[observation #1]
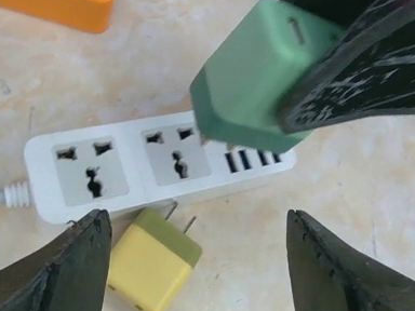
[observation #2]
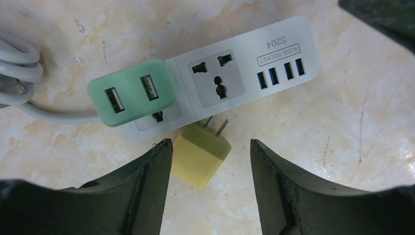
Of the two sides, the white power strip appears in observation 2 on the right.
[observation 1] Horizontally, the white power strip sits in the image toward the left.
